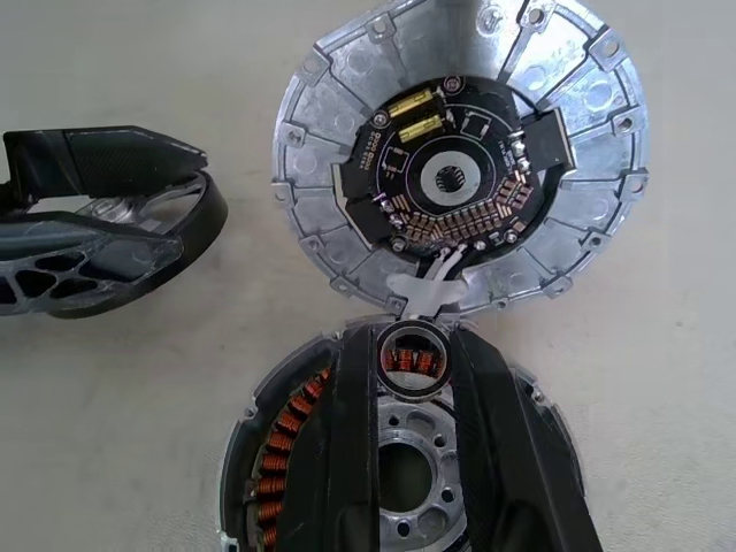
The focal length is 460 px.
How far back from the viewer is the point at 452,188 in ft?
0.334

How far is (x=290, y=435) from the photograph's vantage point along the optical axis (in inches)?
4.52

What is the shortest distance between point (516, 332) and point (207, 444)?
0.320 feet

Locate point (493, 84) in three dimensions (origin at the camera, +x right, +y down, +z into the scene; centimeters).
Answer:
(2.7, -3.9, 9.1)

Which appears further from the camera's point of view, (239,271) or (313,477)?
(239,271)

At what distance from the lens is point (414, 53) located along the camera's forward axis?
0.289 ft

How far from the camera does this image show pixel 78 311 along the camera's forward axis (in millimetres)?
118

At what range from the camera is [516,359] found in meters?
0.133

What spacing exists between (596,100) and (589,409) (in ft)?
0.265

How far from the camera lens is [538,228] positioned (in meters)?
0.103

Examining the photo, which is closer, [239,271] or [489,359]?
[489,359]

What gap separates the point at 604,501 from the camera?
0.364 ft

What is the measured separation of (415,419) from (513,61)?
79mm

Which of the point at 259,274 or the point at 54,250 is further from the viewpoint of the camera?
the point at 259,274

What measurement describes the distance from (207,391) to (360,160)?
0.083 metres

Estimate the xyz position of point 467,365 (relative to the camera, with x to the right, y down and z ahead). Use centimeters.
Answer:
(1.9, 1.6, 8.0)

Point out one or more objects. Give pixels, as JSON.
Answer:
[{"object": "small metal ring", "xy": [415, 352]}]

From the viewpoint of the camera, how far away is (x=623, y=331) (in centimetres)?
14.0
